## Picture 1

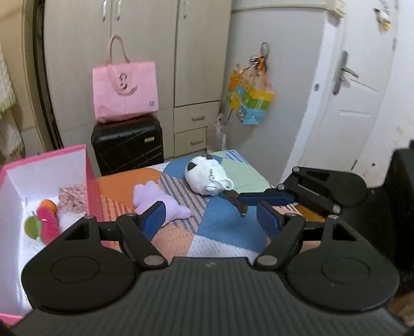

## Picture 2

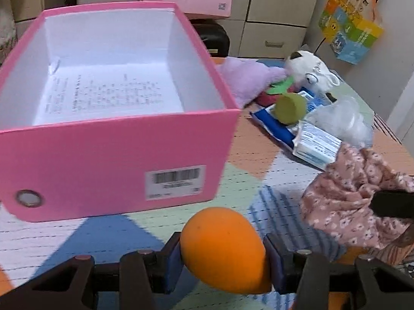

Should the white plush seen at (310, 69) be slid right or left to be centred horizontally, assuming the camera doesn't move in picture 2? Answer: Left
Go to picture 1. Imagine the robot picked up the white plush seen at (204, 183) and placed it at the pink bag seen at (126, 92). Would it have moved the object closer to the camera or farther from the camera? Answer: Farther
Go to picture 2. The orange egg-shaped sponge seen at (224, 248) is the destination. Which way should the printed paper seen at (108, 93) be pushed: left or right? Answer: Right
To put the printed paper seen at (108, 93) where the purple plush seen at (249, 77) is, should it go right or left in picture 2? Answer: Right
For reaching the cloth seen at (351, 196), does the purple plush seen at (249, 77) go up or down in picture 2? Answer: Down
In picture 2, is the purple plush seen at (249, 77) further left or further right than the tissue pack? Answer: Left
